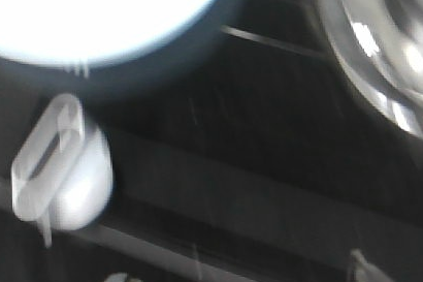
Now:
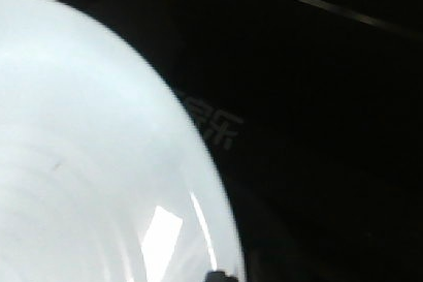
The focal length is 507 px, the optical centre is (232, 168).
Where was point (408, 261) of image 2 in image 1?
[223, 144]
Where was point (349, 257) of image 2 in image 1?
[183, 147]
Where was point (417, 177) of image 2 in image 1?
[226, 87]
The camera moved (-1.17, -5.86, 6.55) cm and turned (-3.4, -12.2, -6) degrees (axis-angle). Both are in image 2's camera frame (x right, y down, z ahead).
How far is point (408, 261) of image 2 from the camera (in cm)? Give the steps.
Match in image 1: (223, 144)
Lens distortion: small
With the camera's turn undone = (223, 144) rotated by (3.4, 12.2, 6) degrees = (337, 118)
Disparity in y = 118 - 261 = -143 px
Pixels from centre = 118 - 168 = -50 px
Depth = (focal length * move down - pixels from centre * move ahead) / disparity = (507 * (-5.86) - (-50) * 6.55) / (-143) = (-2971.02 - (-327.5)) / (-143) = -2643.52 / (-143) = 18.5 cm
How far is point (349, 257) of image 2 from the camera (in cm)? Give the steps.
Match in image 1: (183, 147)
Lens distortion: small
With the camera's turn undone = (183, 147) rotated by (3.4, 12.2, 6) degrees = (295, 117)
Disparity in y = 117 - 257 = -140 px
Pixels from centre = 117 - 168 = -51 px
Depth = (focal length * move down - pixels from centre * move ahead) / disparity = (507 * (-5.86) - (-51) * 6.55) / (-140) = (-2971.02 - (-334.05)) / (-140) = -2636.97 / (-140) = 18.8 cm
